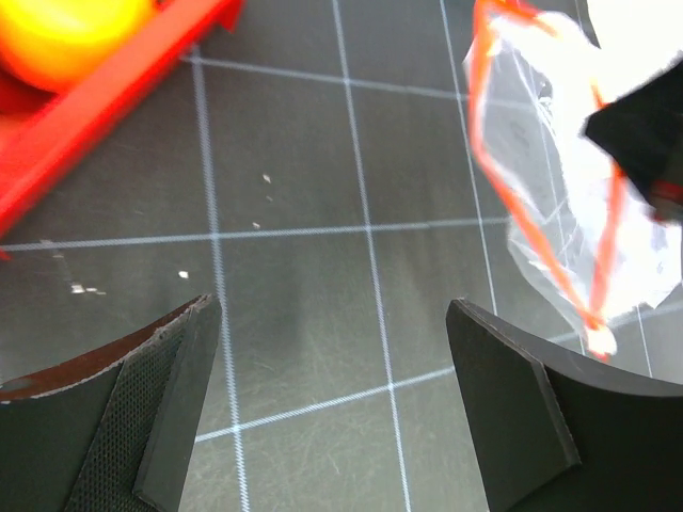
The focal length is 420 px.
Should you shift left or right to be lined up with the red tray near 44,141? left
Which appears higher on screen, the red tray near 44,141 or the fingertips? the red tray near 44,141
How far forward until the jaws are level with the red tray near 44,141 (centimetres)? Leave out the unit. 3.7
